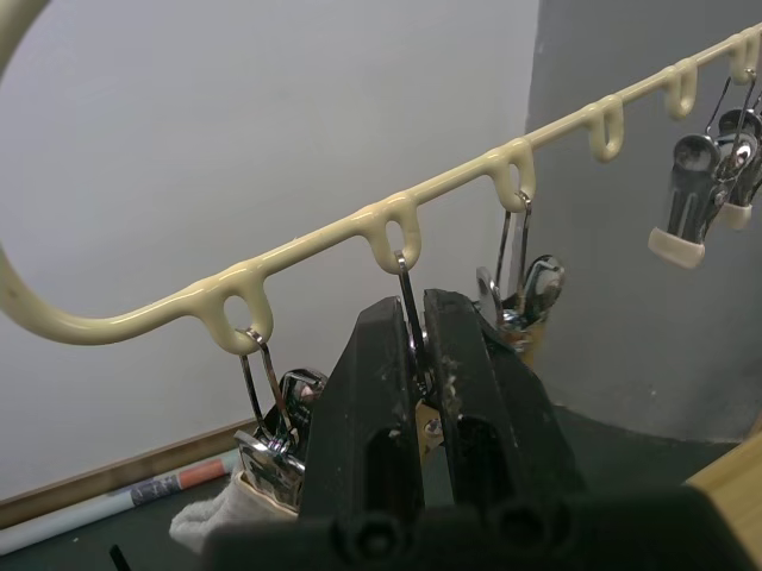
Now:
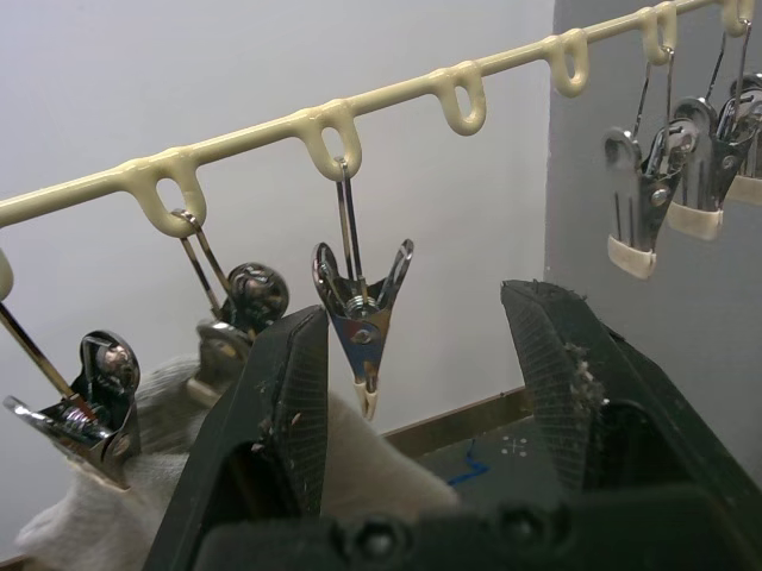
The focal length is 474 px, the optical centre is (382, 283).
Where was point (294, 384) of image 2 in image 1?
on the gripper
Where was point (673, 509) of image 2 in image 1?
on the gripper
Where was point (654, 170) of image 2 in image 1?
moved
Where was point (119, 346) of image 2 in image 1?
moved
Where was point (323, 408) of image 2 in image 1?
on the gripper
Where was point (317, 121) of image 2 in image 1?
moved
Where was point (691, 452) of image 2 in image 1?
on the gripper
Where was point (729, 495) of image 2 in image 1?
on the gripper
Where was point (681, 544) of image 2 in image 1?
on the gripper
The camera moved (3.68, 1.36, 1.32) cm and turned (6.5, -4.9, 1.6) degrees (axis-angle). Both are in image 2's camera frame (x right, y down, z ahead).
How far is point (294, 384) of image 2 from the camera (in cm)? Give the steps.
Same point in image 1: it moves with the camera, so can't triangulate
Estimated depth ≈ 7.6 cm
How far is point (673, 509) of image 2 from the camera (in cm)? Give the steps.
Same point in image 1: it moves with the camera, so can't triangulate
Estimated depth ≈ 5.2 cm
